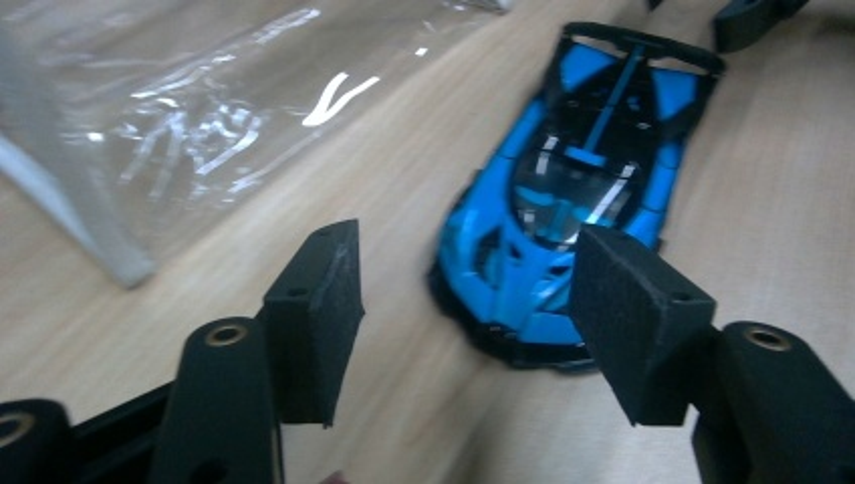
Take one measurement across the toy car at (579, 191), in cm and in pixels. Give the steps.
Actual span ≈ 6.2 cm
Opposite edges: (499, 148), (658, 234)
Span in the image = √((658 - 499)² + (234 - 148)²) = 181 px
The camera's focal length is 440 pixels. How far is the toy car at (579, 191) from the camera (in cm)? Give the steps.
Depth = focal length · actual span / span in the image = 440 · 6.2 / 181 = 15.1 cm
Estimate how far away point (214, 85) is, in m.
0.230
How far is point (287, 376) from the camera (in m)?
0.073
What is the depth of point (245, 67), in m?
0.238
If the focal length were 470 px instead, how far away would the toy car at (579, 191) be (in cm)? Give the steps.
Depth = focal length · actual span / span in the image = 470 · 6.2 / 181 = 16.1 cm
